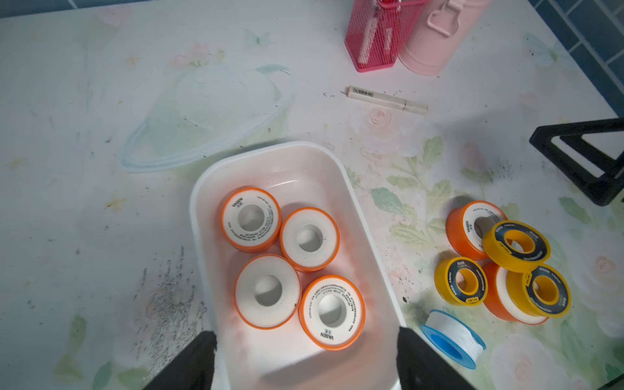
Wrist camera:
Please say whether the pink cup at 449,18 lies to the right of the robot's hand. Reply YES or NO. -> YES
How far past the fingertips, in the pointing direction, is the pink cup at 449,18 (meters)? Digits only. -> 0.306
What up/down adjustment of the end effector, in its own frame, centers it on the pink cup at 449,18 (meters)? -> up: 0.168
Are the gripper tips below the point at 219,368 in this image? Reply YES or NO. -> NO
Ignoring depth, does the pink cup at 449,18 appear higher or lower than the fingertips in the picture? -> higher
